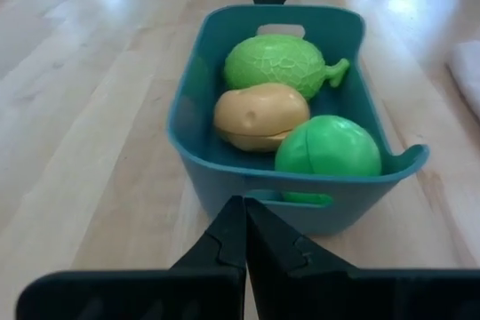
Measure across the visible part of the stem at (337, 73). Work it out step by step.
True span: about 1.5 cm
Opposite edges: (327, 79), (348, 68)
Span in pixels = sqrt((348 - 327)^2 + (79 - 68)^2) = 24 px
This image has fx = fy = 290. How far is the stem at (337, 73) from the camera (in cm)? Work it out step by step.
Depth = focal length * true span / span in pixels = 290 * 1.5 / 24 = 18.1 cm
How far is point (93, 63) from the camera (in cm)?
27.6
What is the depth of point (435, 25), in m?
0.310
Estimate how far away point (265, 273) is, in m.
0.076
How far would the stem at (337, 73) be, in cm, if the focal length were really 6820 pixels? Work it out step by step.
Depth = focal length * true span / span in pixels = 6820 * 1.5 / 24 = 426.2 cm
